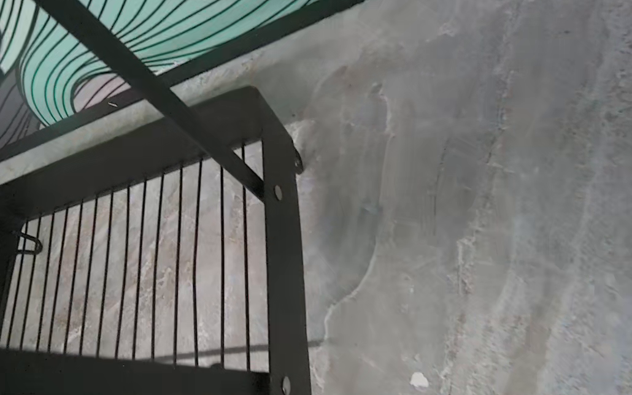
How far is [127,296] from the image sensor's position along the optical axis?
29.5 cm

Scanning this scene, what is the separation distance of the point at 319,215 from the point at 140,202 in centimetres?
15.7

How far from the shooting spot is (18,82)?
0.404 metres

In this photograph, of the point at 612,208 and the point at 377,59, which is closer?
the point at 612,208

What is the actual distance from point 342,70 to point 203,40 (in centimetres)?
15.3

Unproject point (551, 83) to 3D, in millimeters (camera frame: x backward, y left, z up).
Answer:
(-264, -128, 57)

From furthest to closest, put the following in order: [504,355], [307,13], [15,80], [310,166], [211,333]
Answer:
[15,80], [307,13], [310,166], [211,333], [504,355]

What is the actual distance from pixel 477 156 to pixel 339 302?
111 mm

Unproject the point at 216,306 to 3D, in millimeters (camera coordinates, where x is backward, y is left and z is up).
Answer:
(-270, 69, -70)

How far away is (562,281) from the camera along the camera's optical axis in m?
0.222

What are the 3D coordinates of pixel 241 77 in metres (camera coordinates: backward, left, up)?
(-0.347, 0.064, 0.090)

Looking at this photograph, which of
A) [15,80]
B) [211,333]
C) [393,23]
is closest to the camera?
[211,333]

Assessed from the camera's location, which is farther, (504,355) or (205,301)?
(205,301)

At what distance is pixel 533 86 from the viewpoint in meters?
0.267

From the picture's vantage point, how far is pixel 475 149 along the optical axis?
26.2 cm

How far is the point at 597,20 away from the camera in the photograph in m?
0.271

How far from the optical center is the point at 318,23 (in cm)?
34.4

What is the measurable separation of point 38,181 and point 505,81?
34.8cm

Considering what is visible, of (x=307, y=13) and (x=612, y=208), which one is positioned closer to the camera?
(x=612, y=208)

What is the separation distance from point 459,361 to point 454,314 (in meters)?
0.023

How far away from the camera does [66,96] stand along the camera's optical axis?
1.393 ft

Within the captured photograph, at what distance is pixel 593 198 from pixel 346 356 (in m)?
0.145

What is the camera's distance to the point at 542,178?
245mm
